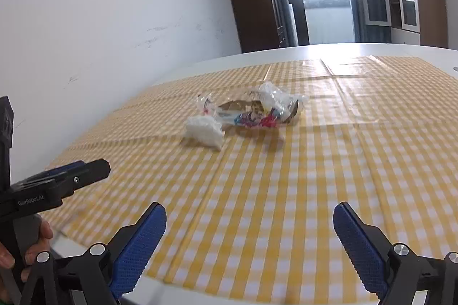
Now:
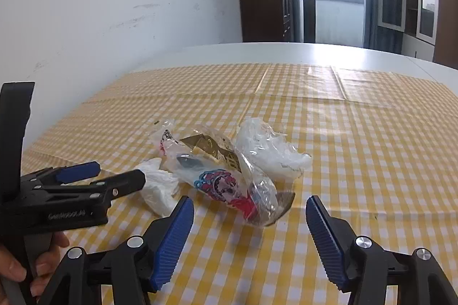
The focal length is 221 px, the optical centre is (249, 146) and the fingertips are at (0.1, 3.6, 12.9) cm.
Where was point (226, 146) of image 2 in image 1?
[252, 98]
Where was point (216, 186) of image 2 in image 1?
[249, 117]
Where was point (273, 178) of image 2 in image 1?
[284, 105]
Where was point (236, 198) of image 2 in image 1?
[264, 117]
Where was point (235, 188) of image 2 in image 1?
[262, 115]
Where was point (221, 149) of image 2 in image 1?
[248, 102]
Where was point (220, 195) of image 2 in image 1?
[252, 122]
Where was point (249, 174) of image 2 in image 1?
[269, 105]
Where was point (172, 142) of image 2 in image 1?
[212, 105]
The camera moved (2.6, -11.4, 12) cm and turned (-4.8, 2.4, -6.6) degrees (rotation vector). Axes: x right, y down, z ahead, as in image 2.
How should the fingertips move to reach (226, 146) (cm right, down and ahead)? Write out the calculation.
Same point in image 1: (252, 98)
Lens distortion: small
Corrected for the turn = (252, 98) rotated by (4.8, -2.4, 6.6) degrees = (249, 78)
Disparity in y = 78 - 146 = -68 px
Pixels from centre = 78 - 146 = -68 px
Depth = (focal length * move down - pixels from centre * move ahead) / disparity = (221 * (-11.4) - (-68) * 12) / (-68) = (-2519.4 - (-816)) / (-68) = -1703.4 / (-68) = 25.1 cm
Right of the camera = (x - centre x) * depth / focal length = (226 - 249) * 25.1 / 221 = -2.6 cm
Down from the camera = (y - centre y) * depth / focal length = (146 - 146) * 25.1 / 221 = 0.0 cm
From the fingertips = (right, down, depth) - fingertips = (-2.6, 0.0, 25.1) - (0.1, 3.6, 12.9) = (-2.7, -3.6, 12.2) cm
Between the fingers? no
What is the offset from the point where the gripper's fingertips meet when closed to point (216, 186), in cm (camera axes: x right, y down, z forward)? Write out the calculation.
Same point in image 1: (249, 117)
Lens distortion: small
Corrected for the turn = (249, 117) rotated by (4.8, -2.4, 6.6) degrees = (244, 98)
Disparity in y = 98 - 186 = -88 px
Pixels from centre = 98 - 146 = -48 px
Depth = (focal length * move down - pixels from centre * move ahead) / disparity = (221 * (-11.4) - (-48) * 12) / (-88) = (-2519.4 - (-576)) / (-88) = -1943.4 / (-88) = 22.1 cm
Right of the camera = (x - centre x) * depth / focal length = (216 - 249) * 22.1 / 221 = -3.3 cm
Down from the camera = (y - centre y) * depth / focal length = (186 - 146) * 22.1 / 221 = 4.0 cm
From the fingertips = (right, down, depth) - fingertips = (-3.3, 4.0, 22.1) - (0.1, 3.6, 12.9) = (-3.4, 0.4, 9.2) cm
Between the fingers? no
